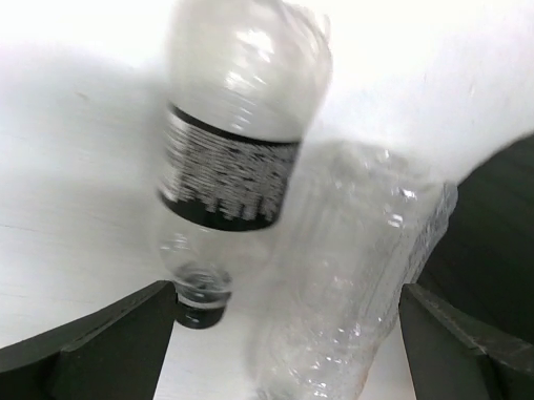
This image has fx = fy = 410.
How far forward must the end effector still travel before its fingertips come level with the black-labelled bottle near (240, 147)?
4.4 centimeters
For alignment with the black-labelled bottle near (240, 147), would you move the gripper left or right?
left
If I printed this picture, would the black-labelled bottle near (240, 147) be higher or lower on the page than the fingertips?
higher
